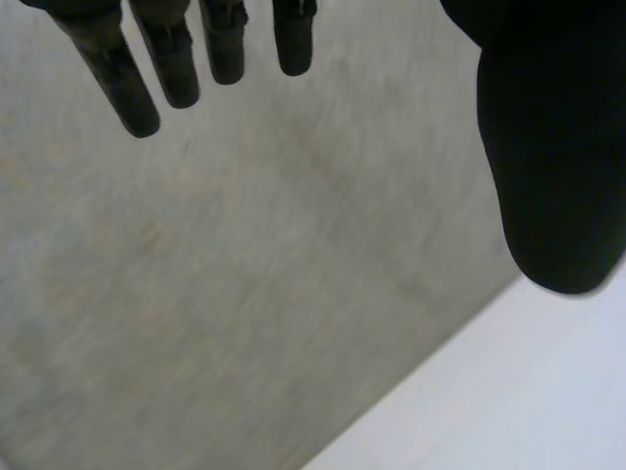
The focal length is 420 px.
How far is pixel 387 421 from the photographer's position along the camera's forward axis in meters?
0.588

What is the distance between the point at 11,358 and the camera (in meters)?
0.552

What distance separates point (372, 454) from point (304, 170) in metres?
0.411

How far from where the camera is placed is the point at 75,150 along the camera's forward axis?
1.925 ft

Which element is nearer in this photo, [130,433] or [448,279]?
[130,433]

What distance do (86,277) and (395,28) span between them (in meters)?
0.630

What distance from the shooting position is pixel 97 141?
594 mm

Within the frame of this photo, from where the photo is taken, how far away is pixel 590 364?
0.442 m

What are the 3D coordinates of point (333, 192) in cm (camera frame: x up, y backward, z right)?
(6.8, -66.7, 3.2)

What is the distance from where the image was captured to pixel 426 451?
481 mm

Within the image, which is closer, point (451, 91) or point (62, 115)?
point (62, 115)

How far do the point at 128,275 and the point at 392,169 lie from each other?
43.7cm

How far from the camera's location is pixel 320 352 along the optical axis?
645mm

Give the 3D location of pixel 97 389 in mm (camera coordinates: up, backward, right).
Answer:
(-213, -572, -297)

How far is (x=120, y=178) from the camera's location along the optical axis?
1.961 feet

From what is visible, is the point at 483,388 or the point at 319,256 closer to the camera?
the point at 483,388

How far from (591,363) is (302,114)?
50.2 cm

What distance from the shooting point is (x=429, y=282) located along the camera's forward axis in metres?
0.694

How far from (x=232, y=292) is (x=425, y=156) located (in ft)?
1.266

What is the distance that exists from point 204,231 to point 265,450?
334 millimetres

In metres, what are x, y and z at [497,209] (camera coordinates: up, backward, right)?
(0.045, -0.731, 0.319)
